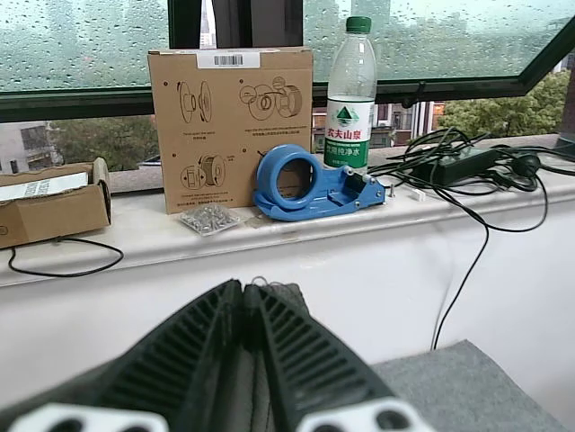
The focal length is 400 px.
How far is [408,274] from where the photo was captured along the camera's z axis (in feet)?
1.941

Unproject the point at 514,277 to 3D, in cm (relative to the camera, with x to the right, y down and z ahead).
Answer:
(35.0, 9.8, 64.7)

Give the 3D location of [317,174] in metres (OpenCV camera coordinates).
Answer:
(0.029, -0.051, 0.495)

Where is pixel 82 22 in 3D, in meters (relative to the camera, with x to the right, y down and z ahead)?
(-0.398, -0.363, 0.763)

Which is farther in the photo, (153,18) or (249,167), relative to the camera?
(153,18)

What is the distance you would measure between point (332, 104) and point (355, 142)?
5.9 centimetres

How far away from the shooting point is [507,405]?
545 millimetres

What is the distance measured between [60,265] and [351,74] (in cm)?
40.3

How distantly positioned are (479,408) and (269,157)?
43.2 cm

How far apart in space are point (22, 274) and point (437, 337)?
22.39 inches

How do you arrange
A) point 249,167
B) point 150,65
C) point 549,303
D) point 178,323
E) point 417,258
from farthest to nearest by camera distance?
1. point 549,303
2. point 417,258
3. point 249,167
4. point 150,65
5. point 178,323

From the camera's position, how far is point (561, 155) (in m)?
0.746

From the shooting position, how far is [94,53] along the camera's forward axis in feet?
2.614

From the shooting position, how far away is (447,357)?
2.089 feet

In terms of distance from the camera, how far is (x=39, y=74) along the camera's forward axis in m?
0.786

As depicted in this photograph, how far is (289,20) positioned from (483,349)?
0.590 m

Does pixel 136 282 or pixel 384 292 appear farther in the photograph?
pixel 384 292

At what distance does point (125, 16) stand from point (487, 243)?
760 mm

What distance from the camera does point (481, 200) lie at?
0.582 metres

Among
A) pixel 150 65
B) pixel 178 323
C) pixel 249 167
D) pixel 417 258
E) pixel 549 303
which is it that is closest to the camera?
pixel 178 323

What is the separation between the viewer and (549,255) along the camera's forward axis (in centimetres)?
65.4

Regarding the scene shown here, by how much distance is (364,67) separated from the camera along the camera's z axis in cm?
52.0
